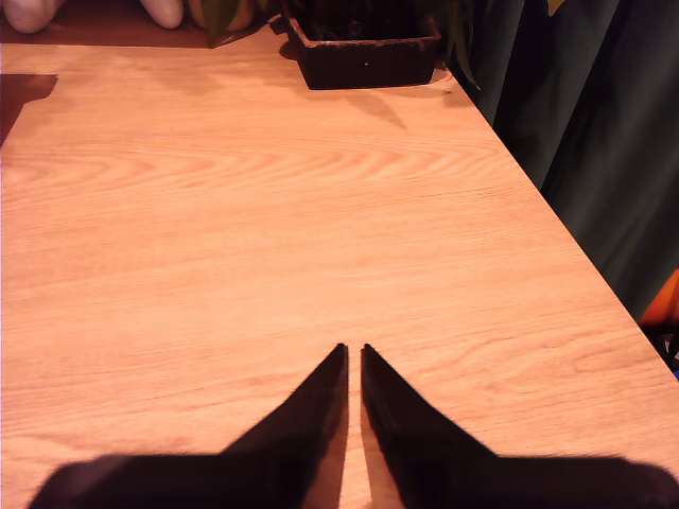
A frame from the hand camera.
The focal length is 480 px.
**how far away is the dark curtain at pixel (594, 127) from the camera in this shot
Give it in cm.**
Close to 65.6 centimeters.

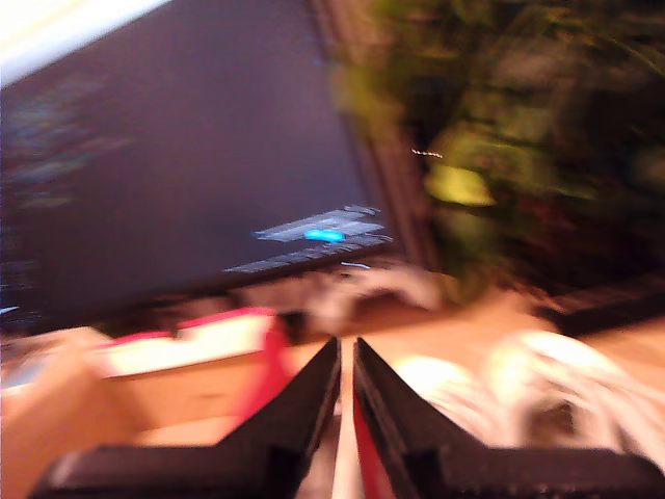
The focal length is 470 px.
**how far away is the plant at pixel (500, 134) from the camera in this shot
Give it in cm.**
Close to 38.9 centimeters.

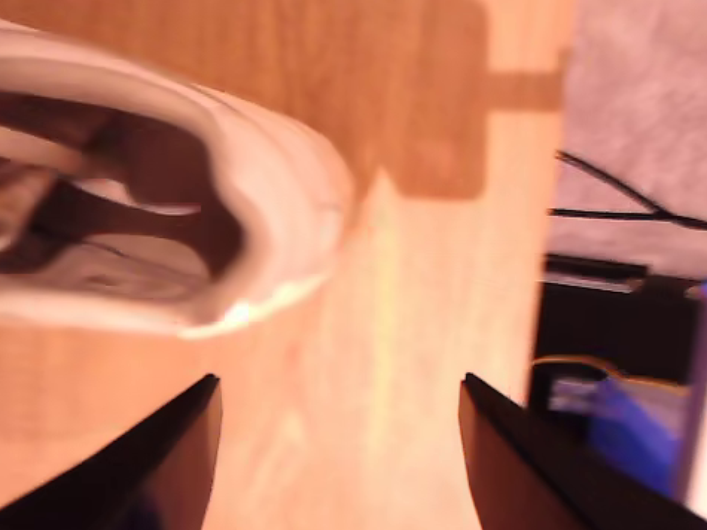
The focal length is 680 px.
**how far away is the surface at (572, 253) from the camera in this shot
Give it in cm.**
Close to 101.8 centimeters.

